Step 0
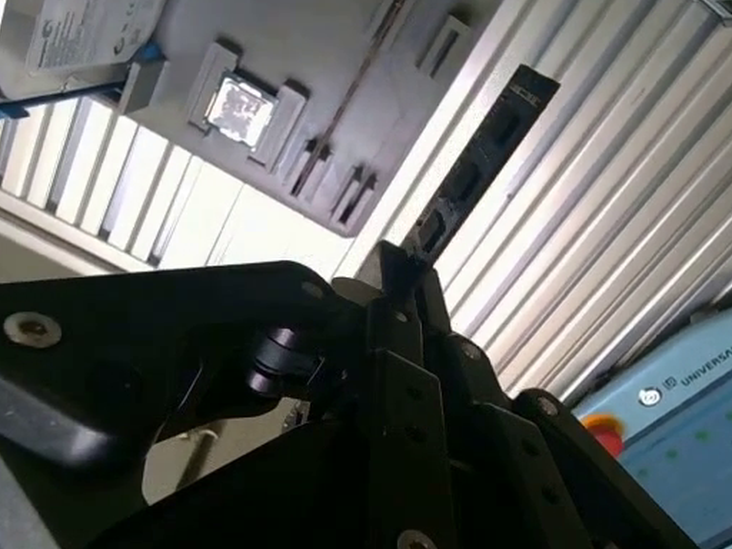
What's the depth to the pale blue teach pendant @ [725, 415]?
41.7 centimeters
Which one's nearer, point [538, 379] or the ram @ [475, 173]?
The ram @ [475, 173]
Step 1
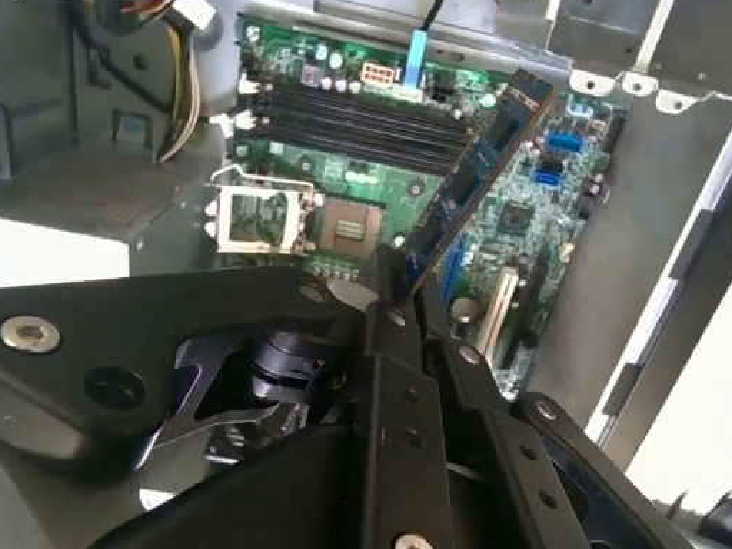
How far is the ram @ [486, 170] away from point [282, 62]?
25.9 centimeters
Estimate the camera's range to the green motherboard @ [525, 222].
38.9 centimeters
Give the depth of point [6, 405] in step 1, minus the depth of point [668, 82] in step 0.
-28.8 centimeters
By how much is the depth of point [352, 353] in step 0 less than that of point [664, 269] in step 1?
13.2 centimeters
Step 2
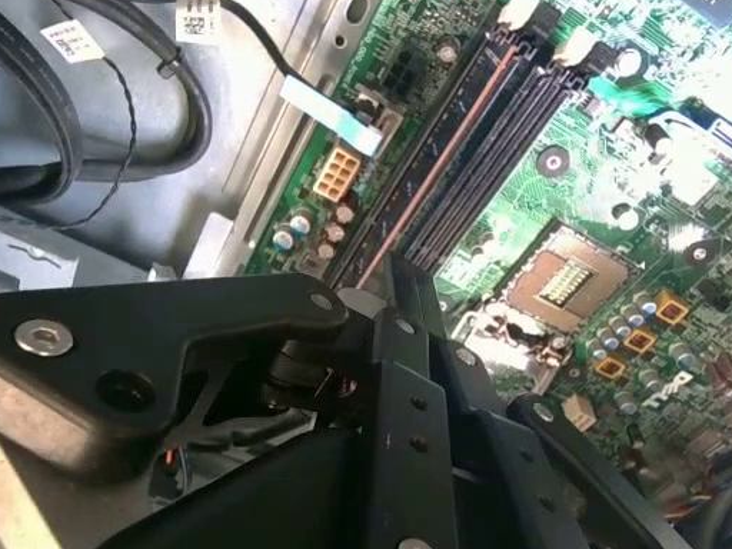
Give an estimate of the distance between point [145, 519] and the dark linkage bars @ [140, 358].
2.2 centimeters
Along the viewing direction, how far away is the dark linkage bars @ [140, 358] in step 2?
7.5 centimeters
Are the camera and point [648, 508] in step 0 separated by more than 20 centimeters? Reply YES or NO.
NO
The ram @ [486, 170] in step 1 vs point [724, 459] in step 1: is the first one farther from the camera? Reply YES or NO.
NO
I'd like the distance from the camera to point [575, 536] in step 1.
7.5 centimeters
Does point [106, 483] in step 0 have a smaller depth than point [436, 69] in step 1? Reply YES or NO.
YES
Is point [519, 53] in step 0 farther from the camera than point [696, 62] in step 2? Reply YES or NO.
YES
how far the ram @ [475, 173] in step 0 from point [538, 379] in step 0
35.2 centimeters
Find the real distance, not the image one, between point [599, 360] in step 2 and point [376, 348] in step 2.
17.1 centimeters
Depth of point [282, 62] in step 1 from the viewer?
35.5 centimeters
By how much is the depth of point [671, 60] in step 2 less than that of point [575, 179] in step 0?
19.7 centimeters
